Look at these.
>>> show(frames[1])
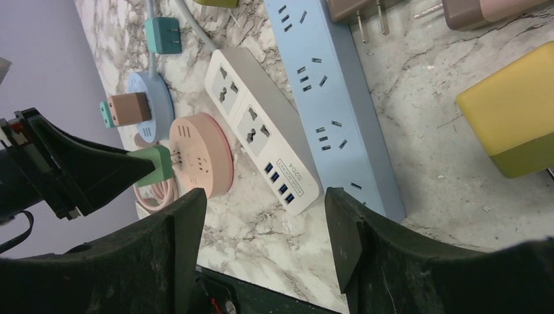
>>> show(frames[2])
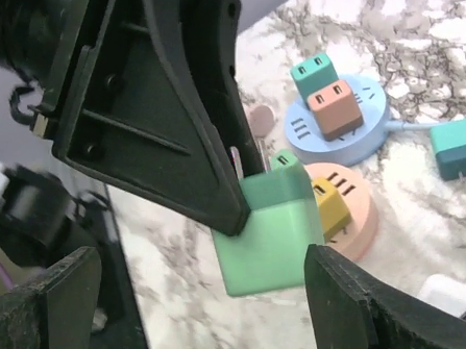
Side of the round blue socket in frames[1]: left.
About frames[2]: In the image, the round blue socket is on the right.
